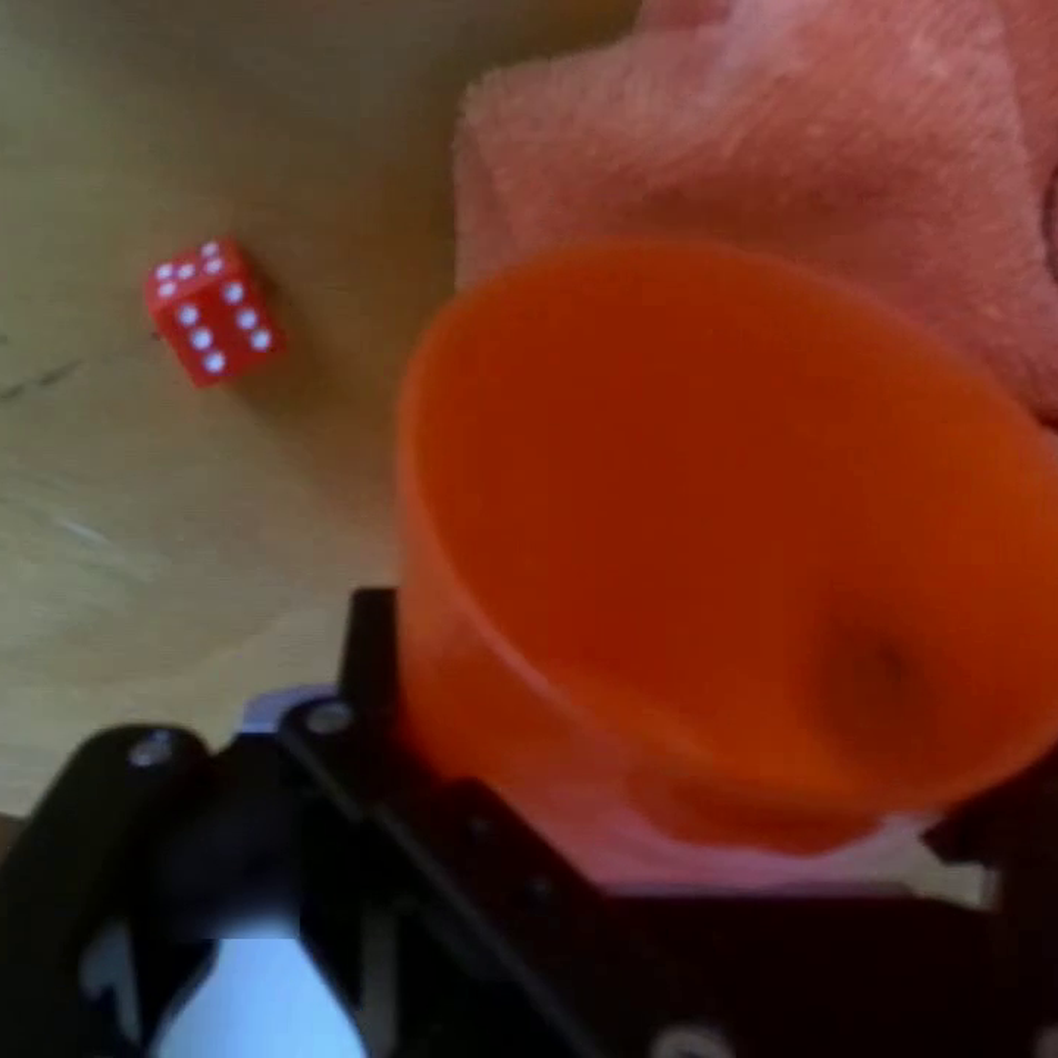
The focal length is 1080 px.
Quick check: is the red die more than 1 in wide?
No

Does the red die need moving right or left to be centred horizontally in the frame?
right

